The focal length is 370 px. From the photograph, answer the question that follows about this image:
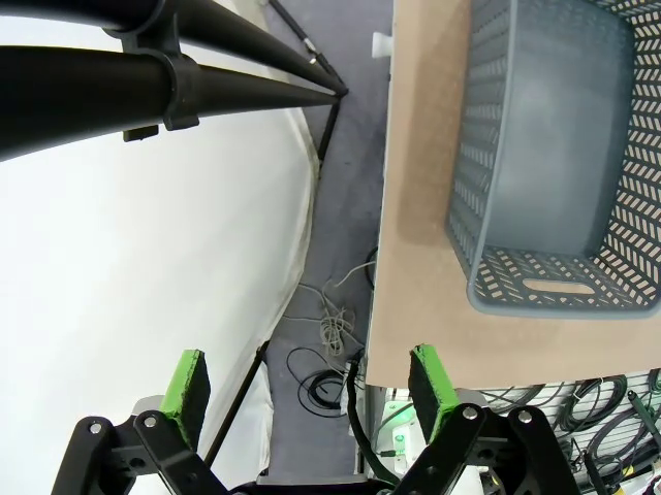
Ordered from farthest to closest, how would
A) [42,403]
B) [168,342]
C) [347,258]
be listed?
[347,258] → [168,342] → [42,403]

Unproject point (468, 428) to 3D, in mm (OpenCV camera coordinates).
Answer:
(39, 47, 89)

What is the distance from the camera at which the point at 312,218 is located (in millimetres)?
1300

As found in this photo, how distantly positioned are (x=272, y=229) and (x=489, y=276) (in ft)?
2.17

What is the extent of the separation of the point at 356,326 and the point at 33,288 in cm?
126.7

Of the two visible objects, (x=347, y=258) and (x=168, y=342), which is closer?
(x=168, y=342)

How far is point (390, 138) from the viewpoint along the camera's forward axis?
33.7 centimetres

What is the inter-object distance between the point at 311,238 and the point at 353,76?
577 mm

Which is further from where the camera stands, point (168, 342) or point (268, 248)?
point (268, 248)

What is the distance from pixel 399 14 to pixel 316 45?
909 mm

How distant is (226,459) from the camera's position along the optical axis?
1215 millimetres

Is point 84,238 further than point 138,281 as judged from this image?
No

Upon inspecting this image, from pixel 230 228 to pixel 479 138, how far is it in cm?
46.7

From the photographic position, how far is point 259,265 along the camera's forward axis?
87.7 cm

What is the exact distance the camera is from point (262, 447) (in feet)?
5.50

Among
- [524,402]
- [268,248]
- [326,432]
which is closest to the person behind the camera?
[524,402]

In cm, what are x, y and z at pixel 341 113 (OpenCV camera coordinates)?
(5.8, -45.6, 115.7)

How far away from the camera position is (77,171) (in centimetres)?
30.3

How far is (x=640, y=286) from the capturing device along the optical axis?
0.28m

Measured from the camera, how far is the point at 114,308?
36.3cm

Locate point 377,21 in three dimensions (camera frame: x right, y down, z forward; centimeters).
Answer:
(17.2, -74.4, 102.7)

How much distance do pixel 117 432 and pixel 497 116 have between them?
26.4cm

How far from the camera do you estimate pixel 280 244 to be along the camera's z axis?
1025 millimetres
